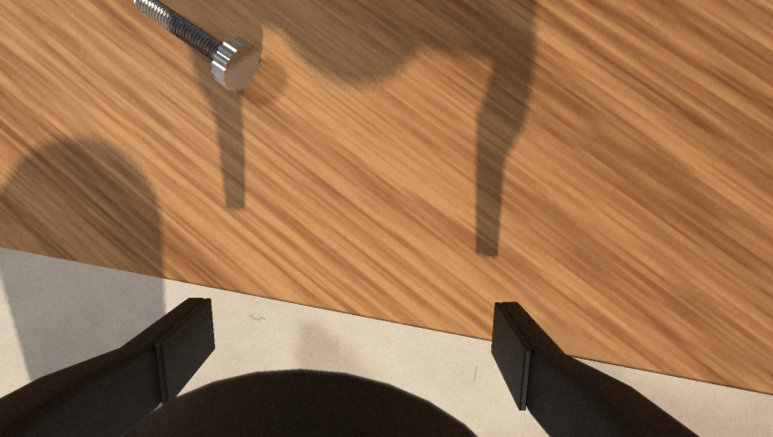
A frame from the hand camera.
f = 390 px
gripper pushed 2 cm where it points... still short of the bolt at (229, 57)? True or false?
true
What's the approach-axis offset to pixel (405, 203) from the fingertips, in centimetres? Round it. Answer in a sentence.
The fingertips would come level with pixel (405, 203) after a forward move of 3 cm.
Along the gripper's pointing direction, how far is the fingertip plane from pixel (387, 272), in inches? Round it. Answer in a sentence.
In the pointing direction, the distance still to close between the jaws and pixel (387, 272) is 1 in.
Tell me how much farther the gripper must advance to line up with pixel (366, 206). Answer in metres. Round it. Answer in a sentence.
The axial distance from the jaws to pixel (366, 206) is 0.04 m.
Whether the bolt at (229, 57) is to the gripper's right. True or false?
false
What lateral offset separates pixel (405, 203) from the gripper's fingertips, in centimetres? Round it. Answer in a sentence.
I need to move sideways to line up with pixel (405, 203), and the move is 2 cm right.
